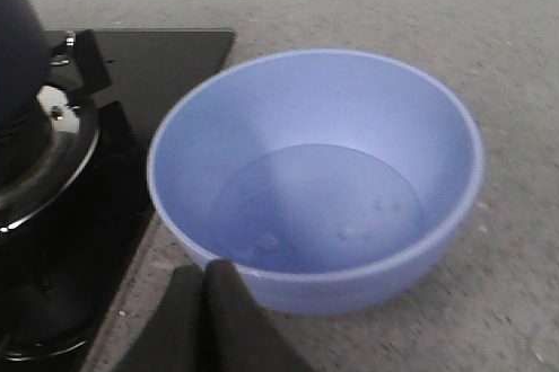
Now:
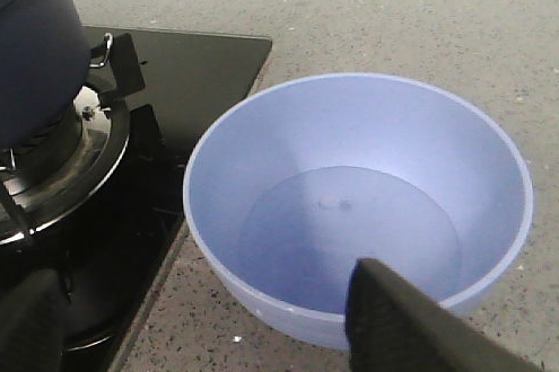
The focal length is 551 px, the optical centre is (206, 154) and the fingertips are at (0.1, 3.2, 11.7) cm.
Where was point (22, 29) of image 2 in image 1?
out of view
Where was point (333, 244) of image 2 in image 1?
[301, 218]
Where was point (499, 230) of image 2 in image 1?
[453, 187]
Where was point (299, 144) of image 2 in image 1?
[263, 125]
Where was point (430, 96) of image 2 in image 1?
[383, 67]
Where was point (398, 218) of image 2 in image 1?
[363, 189]
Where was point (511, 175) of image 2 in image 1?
[460, 134]
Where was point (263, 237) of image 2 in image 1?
[233, 217]
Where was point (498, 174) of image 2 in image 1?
[452, 138]
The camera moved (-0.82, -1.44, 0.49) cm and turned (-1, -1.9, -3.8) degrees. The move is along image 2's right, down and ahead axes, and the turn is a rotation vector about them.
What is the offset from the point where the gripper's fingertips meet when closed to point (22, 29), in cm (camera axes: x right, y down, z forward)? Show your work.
Same point in image 1: out of view, so can't triangulate
Estimated depth ≈ 28.3 cm
Right of the camera = (x - centre x) * depth / focal length = (22 - 206) * 28.3 / 551 = -9.5 cm
Down from the camera = (y - centre y) * depth / focal length = (29 - 154) * 28.3 / 551 = -6.4 cm
Offset = (right, down, depth) - fingertips = (-9.5, -6.4, 28.3) - (0.1, 3.2, 11.7) = (-9.6, -9.6, 16.6) cm
Would the fingertips close on that exact spot? no
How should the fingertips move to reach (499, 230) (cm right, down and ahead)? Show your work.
Same point in image 1: (453, 187)
Lens distortion: small
Without the rotation = (453, 187) rotated by (1, 1.9, 3.8) degrees = (472, 195)
Shift in y = 195 - 230 = -35 px
Pixels from centre = 195 - 154 = 41 px
Depth = (focal length * move down - pixels from centre * move ahead) / shift = (551 * (-1.44) - 41 * 0.49) / (-35) = (-793.44 - 20.09) / (-35) = -813.53 / (-35) = 23.2 cm
Right of the camera = (x - centre x) * depth / focal length = (499 - 206) * 23.2 / 551 = 12.3 cm
Down from the camera = (y - centre y) * depth / focal length = (230 - 154) * 23.2 / 551 = 3.2 cm
Offset = (right, down, depth) - fingertips = (12.3, 3.2, 23.2) - (0.1, 3.2, 11.7) = (12.2, 0.0, 11.5) cm
Would the fingertips close on that exact spot? no
